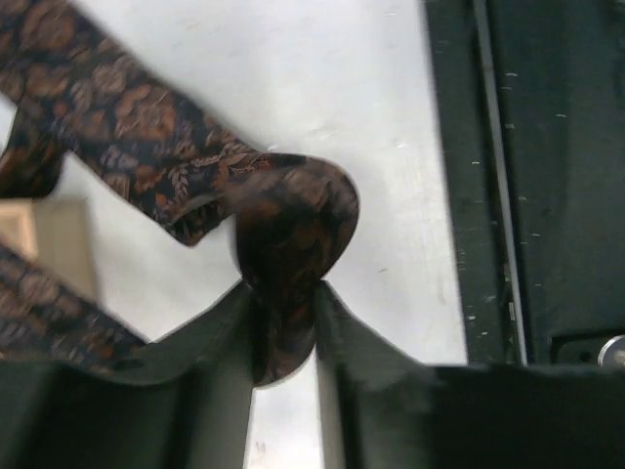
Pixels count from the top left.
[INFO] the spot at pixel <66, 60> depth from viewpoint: 24.0 centimetres
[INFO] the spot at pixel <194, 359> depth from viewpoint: 7.6 centimetres
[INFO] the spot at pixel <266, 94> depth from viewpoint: 24.4 centimetres
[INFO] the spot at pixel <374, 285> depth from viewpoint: 25.5 centimetres
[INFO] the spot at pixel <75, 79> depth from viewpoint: 23.8 centimetres
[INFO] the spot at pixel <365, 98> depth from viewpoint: 24.0 centimetres
